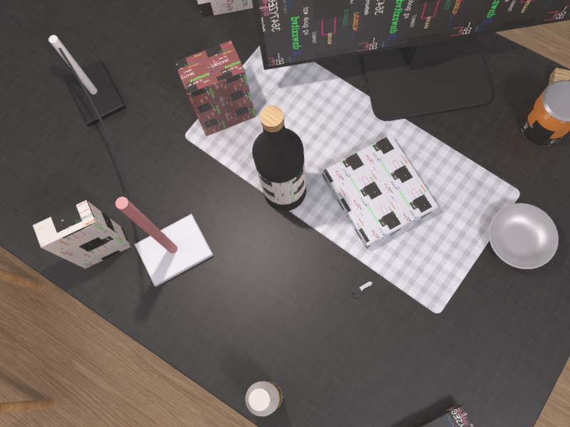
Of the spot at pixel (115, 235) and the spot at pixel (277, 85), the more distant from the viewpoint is the spot at pixel (277, 85).
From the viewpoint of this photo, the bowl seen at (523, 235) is 966 millimetres away.
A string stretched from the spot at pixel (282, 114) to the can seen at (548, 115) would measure 471 millimetres.
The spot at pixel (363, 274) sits 968 millimetres from the camera.
